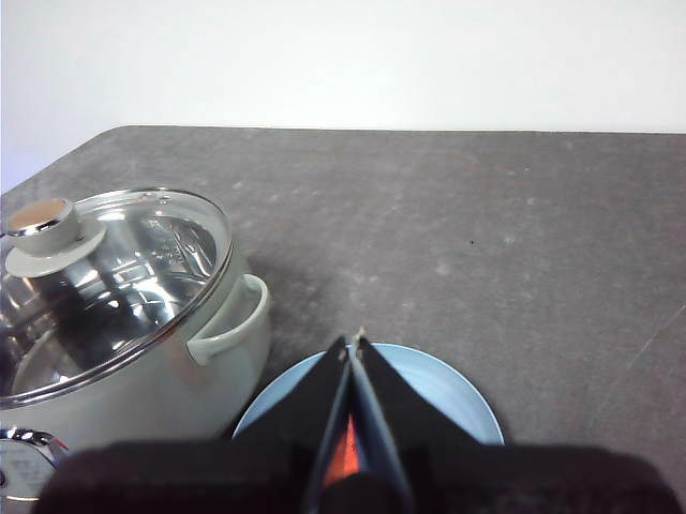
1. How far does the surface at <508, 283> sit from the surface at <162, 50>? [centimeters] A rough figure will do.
74 cm
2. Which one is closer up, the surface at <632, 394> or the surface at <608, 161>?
the surface at <632, 394>
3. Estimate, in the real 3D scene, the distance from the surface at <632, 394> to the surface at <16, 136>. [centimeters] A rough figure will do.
128 cm
